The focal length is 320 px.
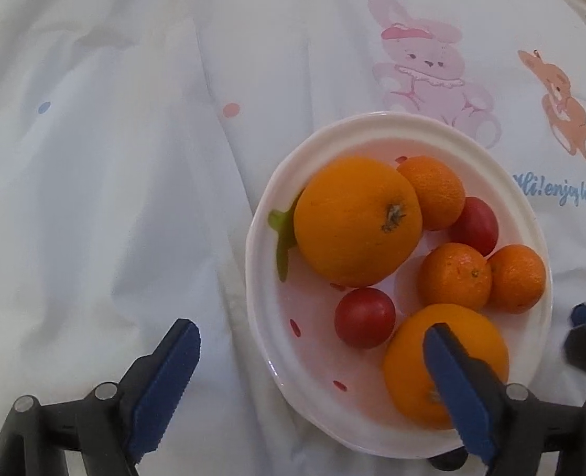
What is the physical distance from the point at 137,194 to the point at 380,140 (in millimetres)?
140

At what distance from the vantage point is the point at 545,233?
19.4 centimetres

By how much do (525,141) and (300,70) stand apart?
194 millimetres

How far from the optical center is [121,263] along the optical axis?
5.41 inches

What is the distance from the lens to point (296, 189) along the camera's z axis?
0.159m

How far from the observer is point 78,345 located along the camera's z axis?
0.401 feet

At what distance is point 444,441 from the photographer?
0.431ft

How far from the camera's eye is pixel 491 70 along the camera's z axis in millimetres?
228

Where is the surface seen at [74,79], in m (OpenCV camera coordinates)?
(-0.151, -0.107, 0.164)

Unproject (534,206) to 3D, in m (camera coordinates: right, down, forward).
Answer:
(0.187, -0.025, 0.198)

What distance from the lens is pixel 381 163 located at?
0.140 metres

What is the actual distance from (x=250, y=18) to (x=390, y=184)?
6.79 inches

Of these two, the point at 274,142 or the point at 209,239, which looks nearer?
the point at 209,239

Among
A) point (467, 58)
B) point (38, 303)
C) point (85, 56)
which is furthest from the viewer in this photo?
point (467, 58)

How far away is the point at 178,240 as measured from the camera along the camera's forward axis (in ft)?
0.490

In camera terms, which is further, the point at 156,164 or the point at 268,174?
the point at 268,174

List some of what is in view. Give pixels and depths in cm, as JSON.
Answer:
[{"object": "white plate", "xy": [272, 239], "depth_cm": 15.2}, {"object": "red fruit", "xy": [365, 317], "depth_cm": 14.7}, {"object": "large orange", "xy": [410, 366], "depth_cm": 12.3}]

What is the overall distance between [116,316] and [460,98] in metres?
0.276
